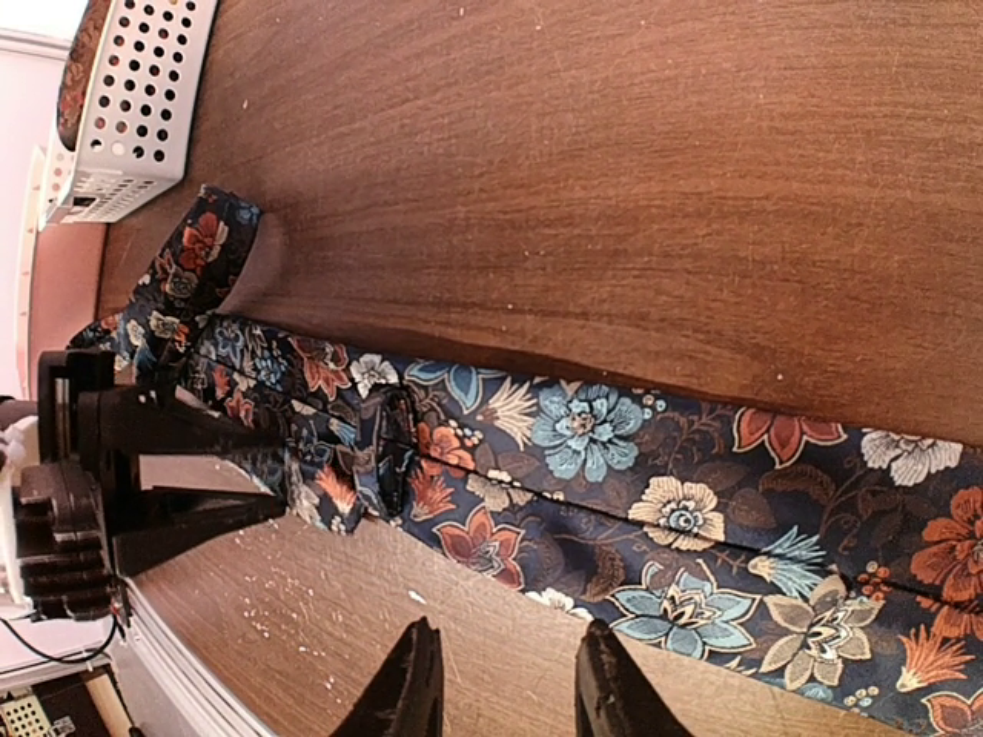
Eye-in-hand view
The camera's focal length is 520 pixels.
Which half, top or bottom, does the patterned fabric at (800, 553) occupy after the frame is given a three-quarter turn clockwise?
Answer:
top
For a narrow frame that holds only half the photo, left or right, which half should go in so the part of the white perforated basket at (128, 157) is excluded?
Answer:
right
